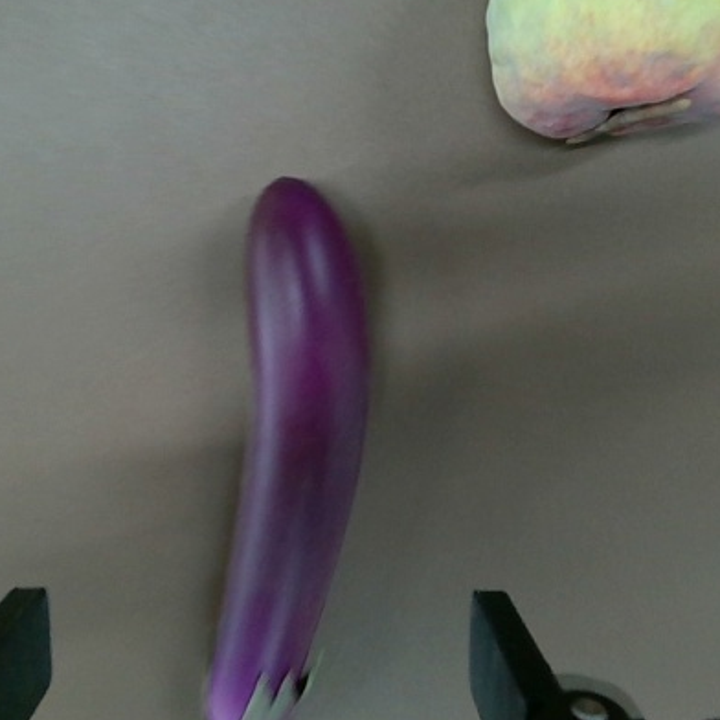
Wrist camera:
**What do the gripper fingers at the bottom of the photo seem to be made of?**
They seem to be made of hard plastic or metal.

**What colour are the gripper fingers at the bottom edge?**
Black

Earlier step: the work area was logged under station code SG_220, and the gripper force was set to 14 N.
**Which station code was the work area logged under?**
The work area was logged under station code SG_220.

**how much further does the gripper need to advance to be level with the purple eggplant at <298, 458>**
0.076 metres.

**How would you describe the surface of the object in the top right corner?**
It has a mottled surface with yellow-green blending into patchy pink.

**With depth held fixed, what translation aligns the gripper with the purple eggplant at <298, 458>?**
Right: 0.007 metres, up: 0.015 metres.

